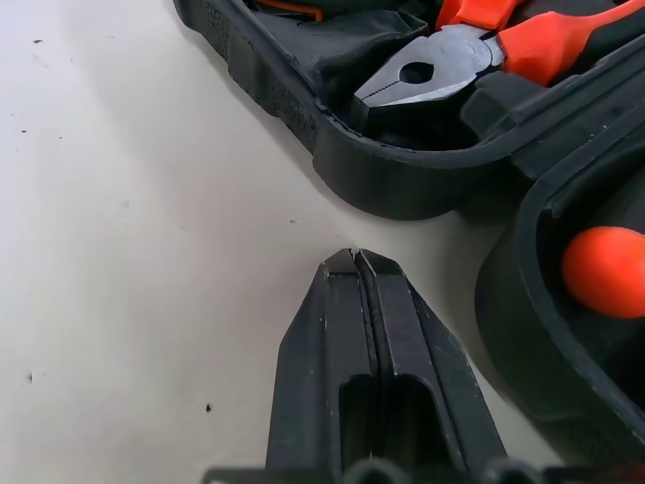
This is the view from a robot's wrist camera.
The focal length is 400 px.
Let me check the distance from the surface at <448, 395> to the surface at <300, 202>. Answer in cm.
6.9 centimetres.
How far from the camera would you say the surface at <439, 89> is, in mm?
104 millimetres.
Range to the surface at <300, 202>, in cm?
11.3 centimetres.
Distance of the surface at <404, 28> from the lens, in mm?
122 millimetres.
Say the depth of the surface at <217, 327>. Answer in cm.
9.3 centimetres.
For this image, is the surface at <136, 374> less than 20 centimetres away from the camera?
Yes.
